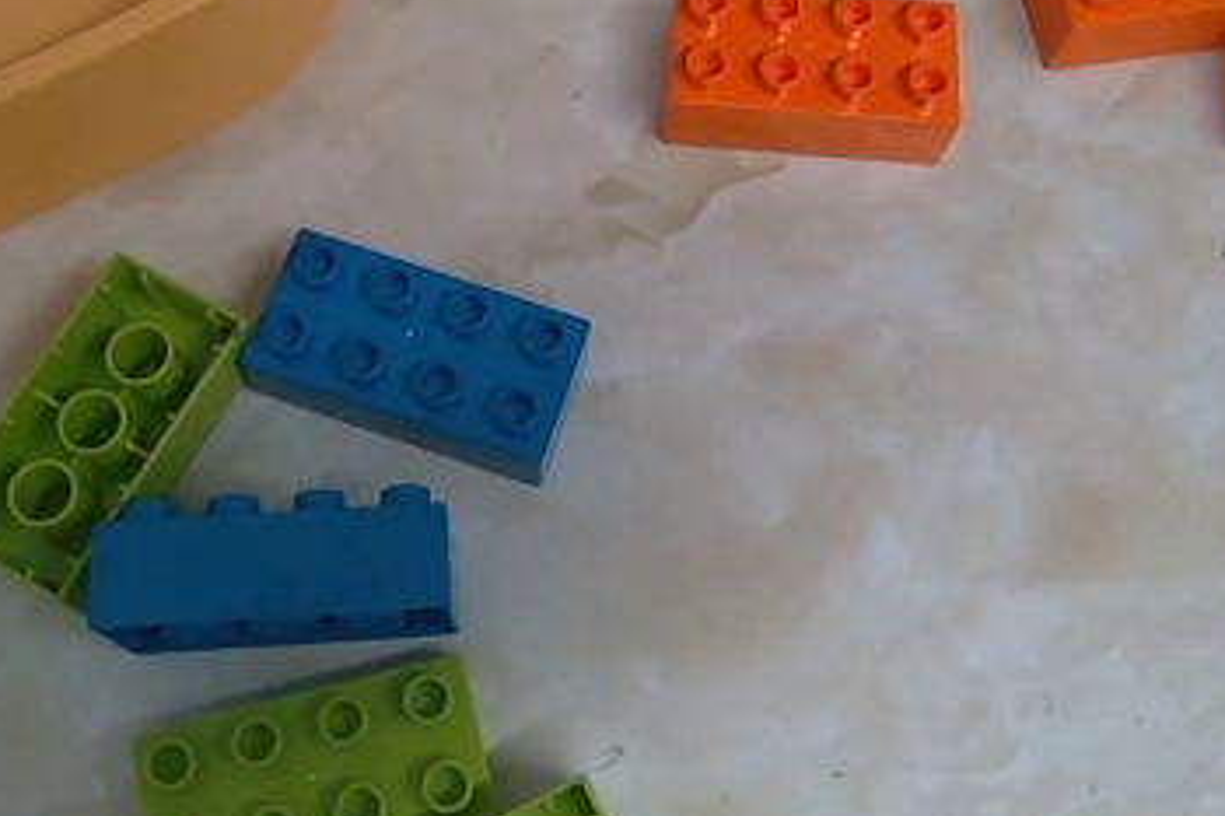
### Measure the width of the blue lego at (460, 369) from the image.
3.4 centimeters

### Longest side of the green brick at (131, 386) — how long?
6.3 centimeters

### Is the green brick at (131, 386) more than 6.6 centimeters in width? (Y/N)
N

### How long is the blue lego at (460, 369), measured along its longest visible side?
6.3 centimeters

